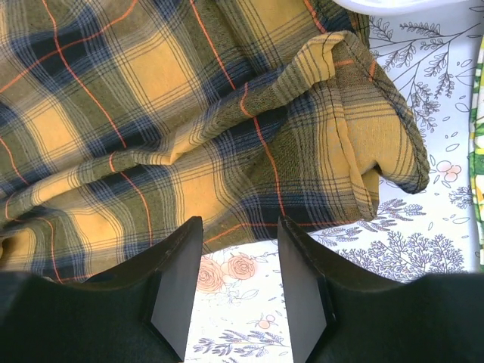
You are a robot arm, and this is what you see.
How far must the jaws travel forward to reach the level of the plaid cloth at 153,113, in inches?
5.0 in more.

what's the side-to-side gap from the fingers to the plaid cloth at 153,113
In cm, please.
7.4 cm left, approximately.

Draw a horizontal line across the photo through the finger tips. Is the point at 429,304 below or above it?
In the photo, the point at 429,304 is below the finger tips.

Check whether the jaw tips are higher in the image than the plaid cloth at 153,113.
No.

